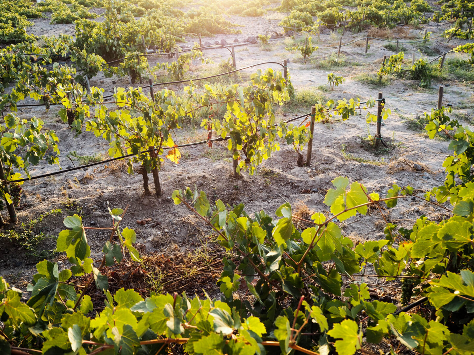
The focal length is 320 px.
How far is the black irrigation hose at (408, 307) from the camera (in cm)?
168.4
